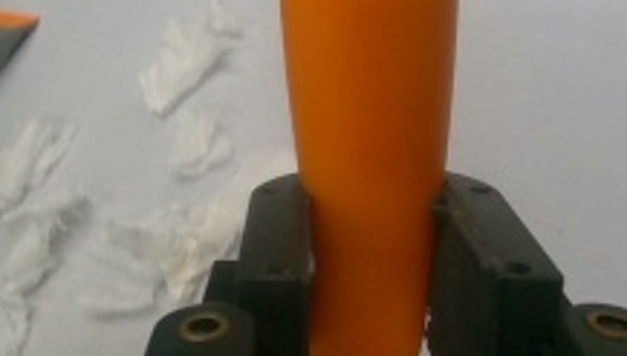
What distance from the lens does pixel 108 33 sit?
1.338ft

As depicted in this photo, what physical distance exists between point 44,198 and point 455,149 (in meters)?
0.236

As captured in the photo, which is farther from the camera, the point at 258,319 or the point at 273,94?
the point at 273,94

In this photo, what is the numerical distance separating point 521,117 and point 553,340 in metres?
0.182

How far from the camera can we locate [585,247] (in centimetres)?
20.8

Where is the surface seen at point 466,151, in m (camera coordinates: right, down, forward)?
(0.060, -0.010, 0.246)

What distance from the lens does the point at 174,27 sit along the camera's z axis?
1.217ft

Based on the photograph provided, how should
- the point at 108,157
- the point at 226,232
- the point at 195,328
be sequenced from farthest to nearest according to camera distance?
the point at 108,157 → the point at 226,232 → the point at 195,328

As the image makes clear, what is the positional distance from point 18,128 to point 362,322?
1.211ft

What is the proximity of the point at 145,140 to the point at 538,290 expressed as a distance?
0.291 metres

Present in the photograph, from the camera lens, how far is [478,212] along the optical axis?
90mm

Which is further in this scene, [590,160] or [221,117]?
[221,117]

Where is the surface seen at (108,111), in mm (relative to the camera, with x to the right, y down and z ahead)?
(-119, -39, 366)

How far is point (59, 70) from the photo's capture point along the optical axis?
1.362ft

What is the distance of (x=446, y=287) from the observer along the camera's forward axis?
0.298 ft

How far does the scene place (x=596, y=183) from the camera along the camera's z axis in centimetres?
21.6

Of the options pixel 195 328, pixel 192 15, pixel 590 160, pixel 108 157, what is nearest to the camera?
pixel 195 328

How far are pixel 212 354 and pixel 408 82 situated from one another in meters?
0.044

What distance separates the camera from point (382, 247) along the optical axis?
93 millimetres

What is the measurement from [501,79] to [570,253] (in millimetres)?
80

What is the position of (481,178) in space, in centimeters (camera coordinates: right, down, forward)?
(6.3, 0.0, 23.7)

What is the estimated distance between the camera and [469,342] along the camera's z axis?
0.081 m

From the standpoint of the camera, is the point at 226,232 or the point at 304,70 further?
the point at 226,232
